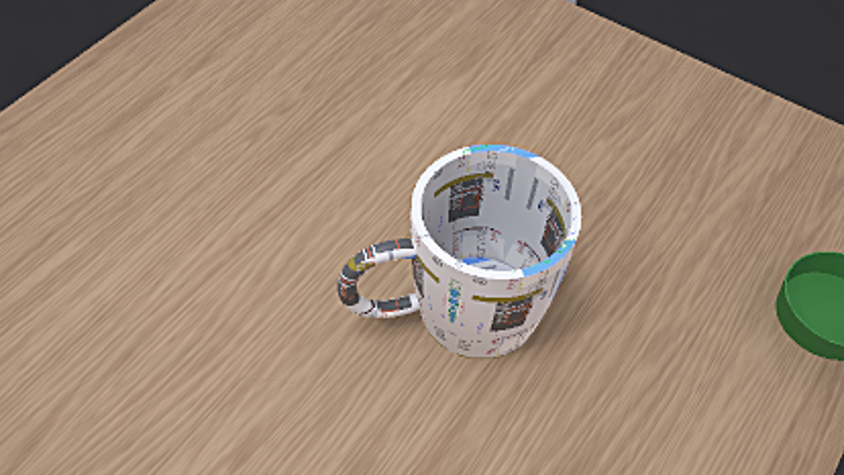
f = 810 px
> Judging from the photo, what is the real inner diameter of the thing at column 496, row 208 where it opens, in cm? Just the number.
7.4
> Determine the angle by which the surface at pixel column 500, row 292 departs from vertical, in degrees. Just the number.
1
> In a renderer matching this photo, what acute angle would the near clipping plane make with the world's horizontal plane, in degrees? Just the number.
36
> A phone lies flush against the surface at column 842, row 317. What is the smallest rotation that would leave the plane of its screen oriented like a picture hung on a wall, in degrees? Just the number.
90
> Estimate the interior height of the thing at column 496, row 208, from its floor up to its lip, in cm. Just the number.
8.7
